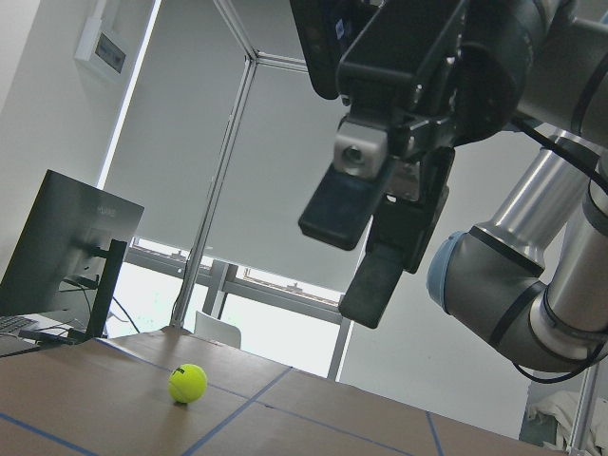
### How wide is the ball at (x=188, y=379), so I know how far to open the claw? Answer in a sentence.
A gripper closing on the ball at (x=188, y=379) needs an opening of about 6.6 centimetres.

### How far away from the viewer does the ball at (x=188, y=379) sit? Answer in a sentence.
Judging by eye, the ball at (x=188, y=379) is 78.3 centimetres from the camera.

